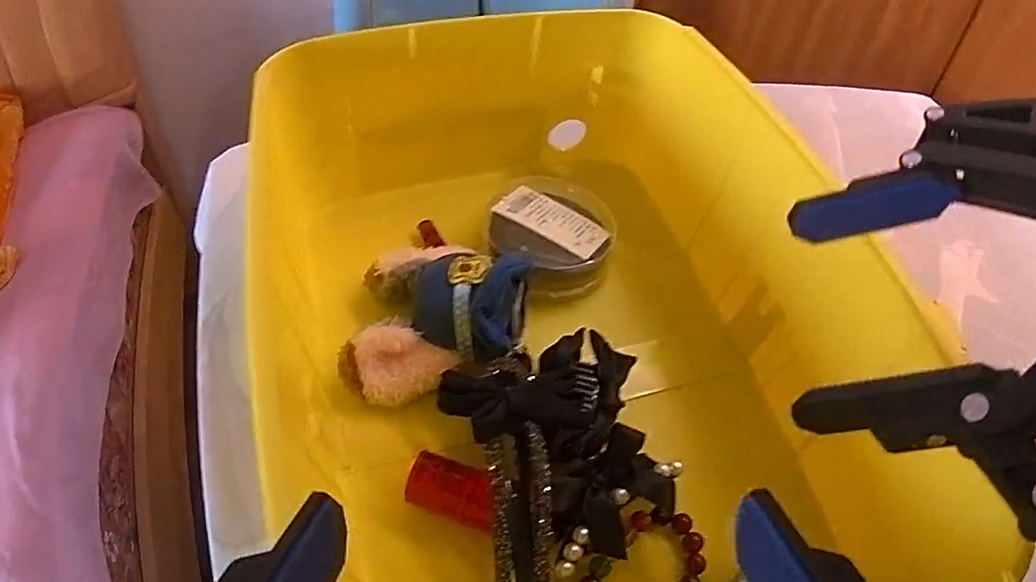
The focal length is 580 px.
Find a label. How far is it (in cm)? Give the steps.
Location: (530, 209)
Opposite edges: (506, 196), (602, 247)
Size in the image = sqrt((602 - 506)^2 + (247 - 196)^2) = 109 px
Real size: about 6.1 cm
Distance from the camera = focal length * real size / size in the image = 580 * 6.1 / 109 = 32.5 cm
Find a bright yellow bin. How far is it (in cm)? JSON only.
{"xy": [383, 128], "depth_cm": 30.4}
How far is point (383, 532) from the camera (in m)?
0.236
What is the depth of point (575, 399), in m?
0.240
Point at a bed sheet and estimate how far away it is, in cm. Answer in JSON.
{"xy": [987, 265], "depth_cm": 38.9}
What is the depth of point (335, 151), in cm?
30.2
